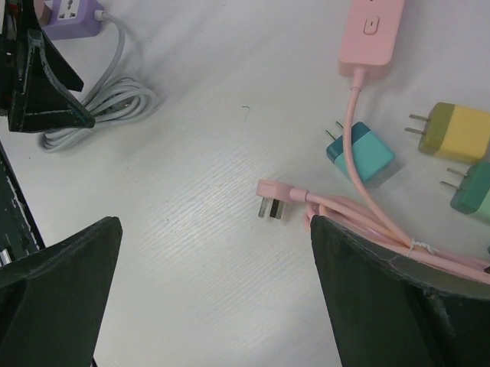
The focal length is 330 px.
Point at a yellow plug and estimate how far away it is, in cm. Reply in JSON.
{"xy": [458, 130], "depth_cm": 26.9}
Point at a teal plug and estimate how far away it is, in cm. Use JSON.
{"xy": [373, 154], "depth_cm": 28.7}
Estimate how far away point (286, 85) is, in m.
0.356
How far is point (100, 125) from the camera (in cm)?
41.0
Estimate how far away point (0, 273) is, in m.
0.085
